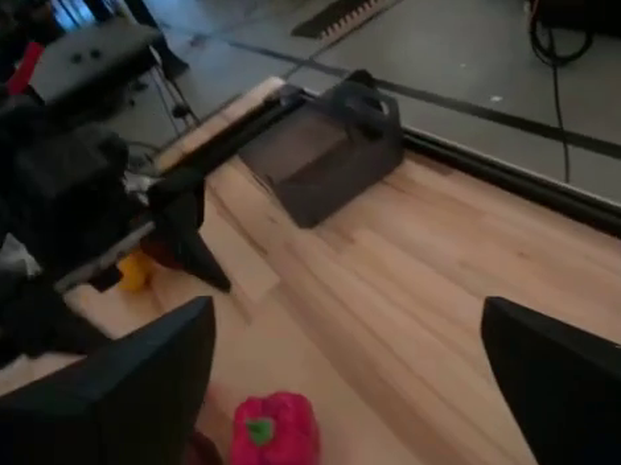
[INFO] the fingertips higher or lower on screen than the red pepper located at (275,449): higher
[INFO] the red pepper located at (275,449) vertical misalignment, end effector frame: down 19.3cm
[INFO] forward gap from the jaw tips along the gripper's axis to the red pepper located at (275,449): 14.0cm
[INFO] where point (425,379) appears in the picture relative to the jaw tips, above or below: below
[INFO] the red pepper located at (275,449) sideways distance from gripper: left 3.8cm
